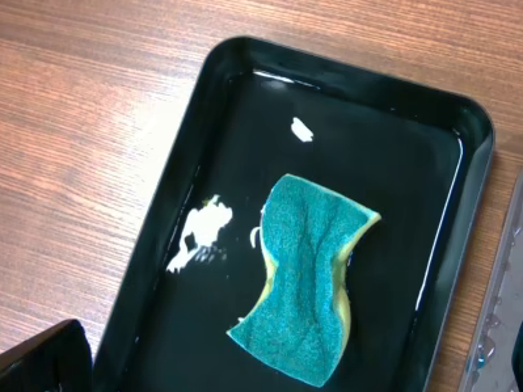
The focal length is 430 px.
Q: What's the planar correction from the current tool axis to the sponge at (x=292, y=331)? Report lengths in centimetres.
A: 0.6 centimetres to the left and 11.3 centimetres down.
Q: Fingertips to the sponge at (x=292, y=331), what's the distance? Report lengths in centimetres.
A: About 16.6 centimetres.
